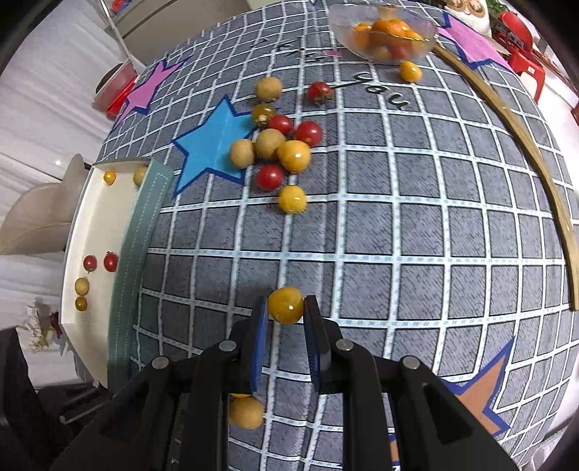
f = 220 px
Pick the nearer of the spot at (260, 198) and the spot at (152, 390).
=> spot at (152, 390)
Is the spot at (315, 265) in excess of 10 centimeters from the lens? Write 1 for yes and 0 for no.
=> 1
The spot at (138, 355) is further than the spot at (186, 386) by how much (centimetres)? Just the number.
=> 12.3
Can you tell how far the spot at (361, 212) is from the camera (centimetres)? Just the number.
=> 14.6
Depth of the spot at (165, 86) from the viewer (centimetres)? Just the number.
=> 28.2
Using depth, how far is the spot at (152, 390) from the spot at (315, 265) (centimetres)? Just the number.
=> 12.2
